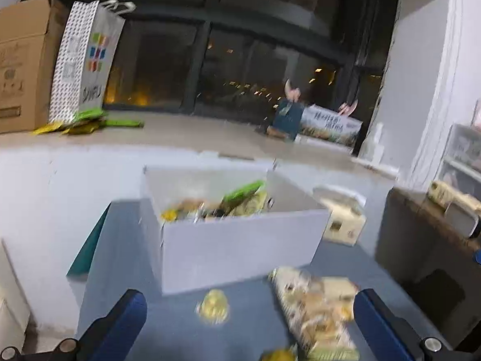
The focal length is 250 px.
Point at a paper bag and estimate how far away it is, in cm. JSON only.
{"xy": [87, 58], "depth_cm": 54.3}
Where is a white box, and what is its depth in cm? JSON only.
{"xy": [241, 238], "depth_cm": 34.3}
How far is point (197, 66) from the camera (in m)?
0.883
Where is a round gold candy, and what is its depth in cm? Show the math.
Pixel: (214, 305)
Edges: (204, 295), (224, 322)
Apparent size = √((224 − 204)² + (322 − 295)²) = 34 px
Physical size ≈ 4.6 cm
Depth = focal length × physical size / apparent size = 250 × 4.6 / 34 = 33.8 cm
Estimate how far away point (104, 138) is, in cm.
49.5
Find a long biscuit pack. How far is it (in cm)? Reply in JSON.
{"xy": [312, 313], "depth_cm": 29.0}
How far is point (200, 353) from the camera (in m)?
0.265
